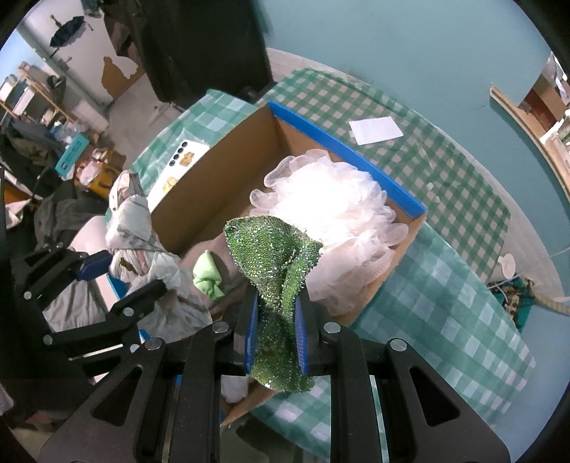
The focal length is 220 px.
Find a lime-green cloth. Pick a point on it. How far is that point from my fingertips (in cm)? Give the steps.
Where the fingertips would meet: pixel (278, 290), depth ≈ 12.9 cm
Lime-green cloth: pixel (206, 275), depth ≈ 24.9 cm
Ahead = object depth - fingertip depth = 24.9 - 12.9 = 12.0 cm
Right of the fingertips ≈ -8.4 cm
Down from the fingertips ≈ 1.8 cm
Distance = sqrt(ahead^2 + right^2 + down^2) = sqrt(12.0^2 + (-8.4)^2 + 1.8^2) = 14.8 cm
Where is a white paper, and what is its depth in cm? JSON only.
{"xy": [381, 129], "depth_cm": 68.9}
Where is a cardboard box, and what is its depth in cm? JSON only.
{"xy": [210, 195], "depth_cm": 28.7}
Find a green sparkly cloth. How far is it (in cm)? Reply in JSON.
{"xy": [276, 256], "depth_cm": 10.3}
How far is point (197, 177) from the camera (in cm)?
24.5
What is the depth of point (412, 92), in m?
0.57
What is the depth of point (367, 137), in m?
0.70
